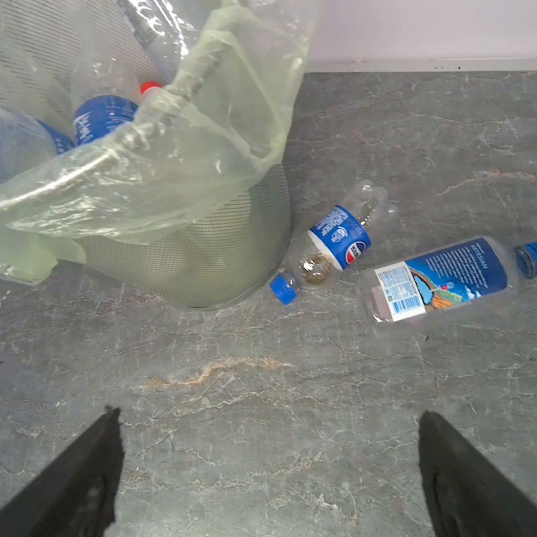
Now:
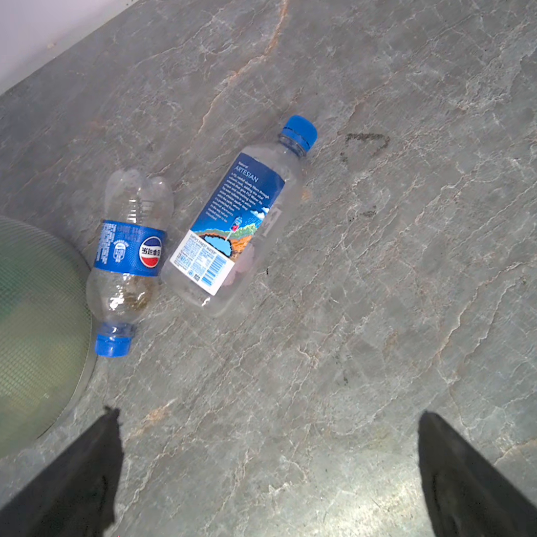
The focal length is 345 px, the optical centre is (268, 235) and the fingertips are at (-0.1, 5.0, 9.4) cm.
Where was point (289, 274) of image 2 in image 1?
[445, 355]
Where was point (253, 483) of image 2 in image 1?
[310, 480]
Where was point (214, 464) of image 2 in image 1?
[290, 438]
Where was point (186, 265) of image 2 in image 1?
[387, 283]
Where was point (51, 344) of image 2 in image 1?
[253, 257]
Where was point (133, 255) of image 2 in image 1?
[344, 245]
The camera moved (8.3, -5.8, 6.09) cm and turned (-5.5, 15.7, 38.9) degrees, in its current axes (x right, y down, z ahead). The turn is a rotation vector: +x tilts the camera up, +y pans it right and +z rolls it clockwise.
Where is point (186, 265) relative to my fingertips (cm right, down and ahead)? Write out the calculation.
In image 1: (387, 283)
Lens distortion: small
Corrected for the turn = (387, 283) rotated by (5.5, -15.7, -38.9) degrees = (288, 200)
Parallax in x = 288 - 186 = 102 px
Pixels from centre = 288 - 268 = 20 px
Depth = (focal length * move right - pixels from centre * move ahead) / parallax = (345 * 8.3 - 20 * 6.09) / 102 = (2863.5 - 121.8) / 102 = 2741.7 / 102 = 26.9 cm
Right of the camera = (x - centre x) * depth / focal length = (186 - 268) * 26.9 / 345 = -6.4 cm
Down from the camera = (y - centre y) * depth / focal length = (265 - 235) * 26.9 / 345 = 2.3 cm
Offset = (right, down, depth) - fingertips = (-6.4, 2.3, 26.9) - (-0.1, 5.0, 9.4) = (-6.3, -2.7, 17.5) cm
Between the fingers? no
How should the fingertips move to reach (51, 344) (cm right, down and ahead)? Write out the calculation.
In image 1: (253, 257)
Lens distortion: small
Corrected for the turn = (253, 257) rotated by (5.5, -15.7, -38.9) degrees = (169, 263)
Parallax in x = 169 - 51 = 118 px
Pixels from centre = 169 - 268 = -99 px
Depth = (focal length * move right - pixels from centre * move ahead) / parallax = (345 * 8.3 - (-99) * 6.09) / 118 = (2863.5 - (-602.91)) / 118 = 3466.41 / 118 = 29.4 cm
Right of the camera: about -18.6 cm
Down from the camera: about 8.7 cm
Offset = (right, down, depth) - fingertips = (-18.6, 8.7, 29.4) - (-0.1, 5.0, 9.4) = (-18.5, 3.7, 20.0) cm
Between the fingers? no
